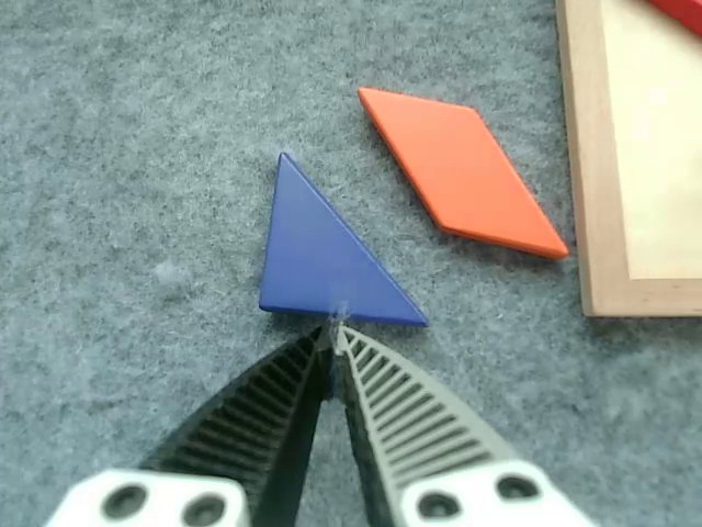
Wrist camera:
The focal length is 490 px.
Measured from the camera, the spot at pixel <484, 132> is 5.3 inches away.
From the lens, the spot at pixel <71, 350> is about 5.8 inches away.
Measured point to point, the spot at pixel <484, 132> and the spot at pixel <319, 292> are 2.4 inches apart.
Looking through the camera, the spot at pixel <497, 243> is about 5.2 inches away.
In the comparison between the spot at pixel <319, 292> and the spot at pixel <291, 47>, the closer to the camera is the spot at pixel <319, 292>.
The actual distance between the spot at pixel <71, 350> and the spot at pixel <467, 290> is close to 4.6 inches.
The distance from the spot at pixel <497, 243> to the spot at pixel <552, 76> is 2.1 inches.
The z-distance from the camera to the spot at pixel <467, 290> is 5.4 inches.
